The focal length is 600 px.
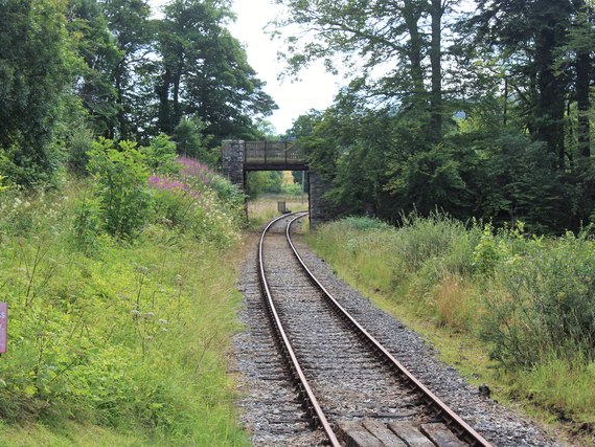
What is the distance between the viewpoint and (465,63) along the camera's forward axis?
83.4 ft

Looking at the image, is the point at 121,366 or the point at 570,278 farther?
the point at 570,278

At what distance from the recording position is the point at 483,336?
8.24m

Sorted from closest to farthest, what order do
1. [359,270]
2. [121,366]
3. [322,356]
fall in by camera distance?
[121,366] < [322,356] < [359,270]

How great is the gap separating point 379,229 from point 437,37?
9.65 meters

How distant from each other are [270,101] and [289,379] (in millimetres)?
48247

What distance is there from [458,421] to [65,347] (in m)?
3.80

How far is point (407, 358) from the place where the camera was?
8.67m

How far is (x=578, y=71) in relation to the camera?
2380 centimetres

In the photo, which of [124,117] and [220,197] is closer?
[220,197]

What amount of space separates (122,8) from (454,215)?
109 feet

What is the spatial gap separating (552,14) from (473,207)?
811 cm

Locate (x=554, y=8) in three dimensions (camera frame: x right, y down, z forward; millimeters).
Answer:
(9953, -8294, 23040)

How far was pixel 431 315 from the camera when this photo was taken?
37.5 feet

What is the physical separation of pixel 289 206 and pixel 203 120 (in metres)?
23.9

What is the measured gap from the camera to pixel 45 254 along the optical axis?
315 inches

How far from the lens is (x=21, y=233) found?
342 inches

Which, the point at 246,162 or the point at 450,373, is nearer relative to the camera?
the point at 450,373

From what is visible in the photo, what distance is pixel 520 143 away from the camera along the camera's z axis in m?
22.8

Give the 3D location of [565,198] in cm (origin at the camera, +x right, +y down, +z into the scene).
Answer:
(1017, -95, 2261)

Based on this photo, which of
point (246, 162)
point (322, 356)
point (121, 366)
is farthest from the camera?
point (246, 162)

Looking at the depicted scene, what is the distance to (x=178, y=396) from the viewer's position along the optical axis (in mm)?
5952

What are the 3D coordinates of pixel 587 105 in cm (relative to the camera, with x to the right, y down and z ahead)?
(1143, -466, 2347)
